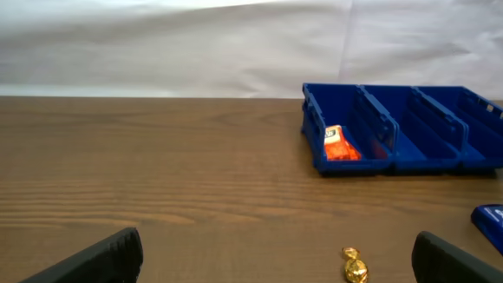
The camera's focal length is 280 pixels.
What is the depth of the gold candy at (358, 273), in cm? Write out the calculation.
Physical size ~ 2.2 cm
Edge pixels: (345, 278), (367, 270)
Size in pixels = sqrt((367 - 345)**2 + (278 - 270)**2) = 23 px
Depth = focal length * physical size / size in pixels = 280 * 2.2 / 23 = 26.8 cm
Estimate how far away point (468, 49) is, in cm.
57.1
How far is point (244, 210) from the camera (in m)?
0.33
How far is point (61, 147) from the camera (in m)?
0.41
